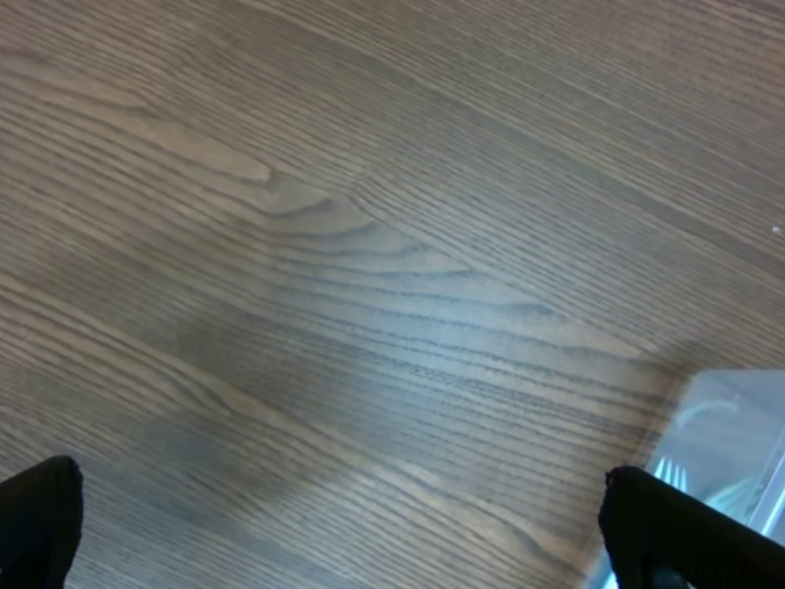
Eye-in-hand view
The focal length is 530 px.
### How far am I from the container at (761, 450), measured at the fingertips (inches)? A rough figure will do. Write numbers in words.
nine inches

